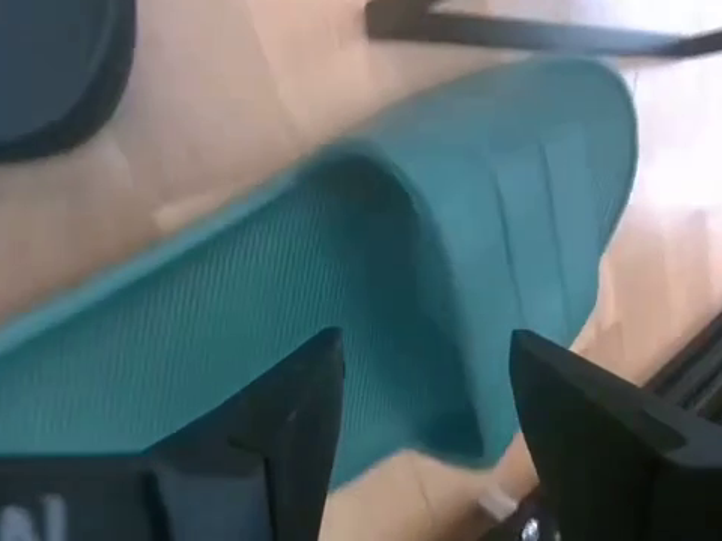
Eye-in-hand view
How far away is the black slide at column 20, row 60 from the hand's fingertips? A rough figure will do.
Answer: 10 cm
